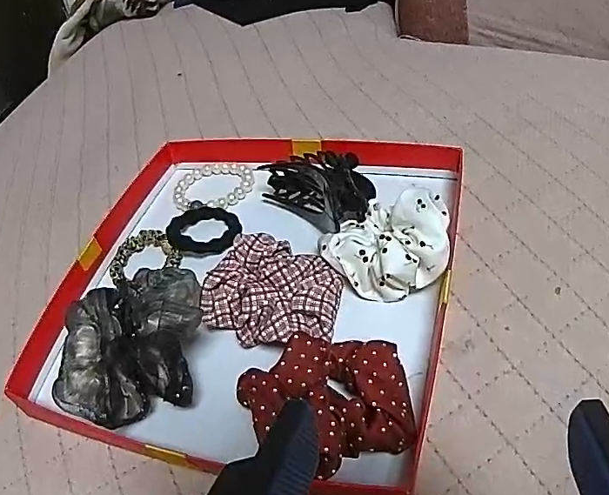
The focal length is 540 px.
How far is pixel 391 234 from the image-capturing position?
1.023 ft

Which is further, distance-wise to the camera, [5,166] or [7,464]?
[5,166]

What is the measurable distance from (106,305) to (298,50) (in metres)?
0.426

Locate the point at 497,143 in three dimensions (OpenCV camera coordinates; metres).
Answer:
(0.163, -0.092, 0.435)

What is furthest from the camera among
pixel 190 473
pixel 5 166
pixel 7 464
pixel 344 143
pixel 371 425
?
pixel 5 166

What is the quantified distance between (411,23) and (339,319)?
0.481 m

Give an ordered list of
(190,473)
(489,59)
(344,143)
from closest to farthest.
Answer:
(190,473) < (344,143) < (489,59)

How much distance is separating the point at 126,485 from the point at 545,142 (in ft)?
1.362

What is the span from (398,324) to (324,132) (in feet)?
0.781

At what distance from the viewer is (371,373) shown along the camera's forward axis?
0.260 metres

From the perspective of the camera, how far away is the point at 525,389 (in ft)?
0.896

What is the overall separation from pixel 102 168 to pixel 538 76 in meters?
0.470

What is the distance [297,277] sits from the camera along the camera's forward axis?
32.3 cm

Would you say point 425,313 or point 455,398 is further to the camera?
point 425,313

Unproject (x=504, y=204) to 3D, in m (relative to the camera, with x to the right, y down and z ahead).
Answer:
(0.148, -0.033, 0.380)

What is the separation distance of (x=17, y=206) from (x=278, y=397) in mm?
423

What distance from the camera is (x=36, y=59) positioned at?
1.091 m

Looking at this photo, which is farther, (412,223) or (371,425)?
(412,223)

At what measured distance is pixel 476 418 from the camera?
26.8 centimetres

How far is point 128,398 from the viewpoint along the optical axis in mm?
280

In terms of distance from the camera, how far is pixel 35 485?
0.287 metres

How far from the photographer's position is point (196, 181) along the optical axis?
1.505ft

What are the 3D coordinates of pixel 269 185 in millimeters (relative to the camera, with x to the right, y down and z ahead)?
(-30, -50, 438)
